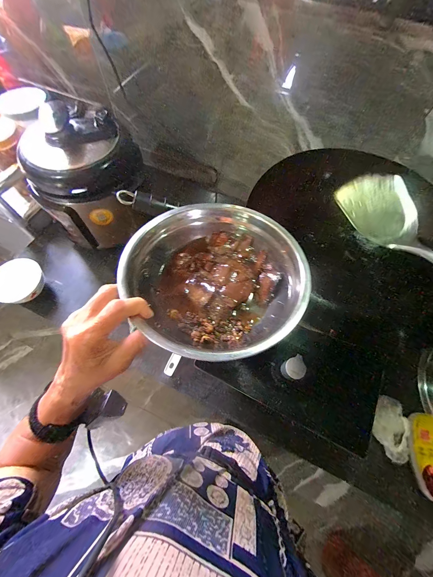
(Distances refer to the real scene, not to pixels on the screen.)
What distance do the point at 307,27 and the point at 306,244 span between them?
40.5 cm

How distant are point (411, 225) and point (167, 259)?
0.29 m

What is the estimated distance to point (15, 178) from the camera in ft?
2.02

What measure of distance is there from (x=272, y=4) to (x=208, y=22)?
0.451ft

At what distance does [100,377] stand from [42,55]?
103.8cm

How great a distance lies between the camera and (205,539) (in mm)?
210

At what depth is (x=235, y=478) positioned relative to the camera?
0.33 m

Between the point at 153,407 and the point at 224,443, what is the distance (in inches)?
35.39

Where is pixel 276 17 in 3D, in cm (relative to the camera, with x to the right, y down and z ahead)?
(11.1, -50.7, 44.7)

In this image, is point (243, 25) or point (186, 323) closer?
point (186, 323)

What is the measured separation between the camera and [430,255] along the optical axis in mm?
248

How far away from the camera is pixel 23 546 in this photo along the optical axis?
0.612 ft

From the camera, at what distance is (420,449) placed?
462mm

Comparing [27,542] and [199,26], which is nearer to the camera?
[27,542]

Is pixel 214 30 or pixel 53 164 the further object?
pixel 53 164

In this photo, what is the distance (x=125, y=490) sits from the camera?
0.803 feet

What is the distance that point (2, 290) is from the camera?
562 mm

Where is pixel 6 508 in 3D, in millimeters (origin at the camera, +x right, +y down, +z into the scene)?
(-195, 204, 222)

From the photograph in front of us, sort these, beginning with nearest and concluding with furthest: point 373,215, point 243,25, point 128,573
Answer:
point 128,573
point 373,215
point 243,25

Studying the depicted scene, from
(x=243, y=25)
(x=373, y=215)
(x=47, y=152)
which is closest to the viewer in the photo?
(x=373, y=215)

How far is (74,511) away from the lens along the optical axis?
0.737 ft

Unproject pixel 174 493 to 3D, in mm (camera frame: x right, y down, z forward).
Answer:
(-43, 208, 242)

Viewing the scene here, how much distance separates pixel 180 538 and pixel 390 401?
521 mm
